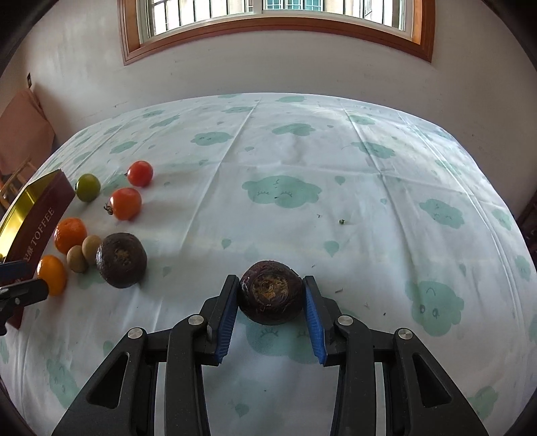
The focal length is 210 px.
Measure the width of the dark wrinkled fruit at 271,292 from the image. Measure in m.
Around 0.034 metres, I'd say.
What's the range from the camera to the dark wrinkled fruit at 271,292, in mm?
It's roughly 104 millimetres from the lens.
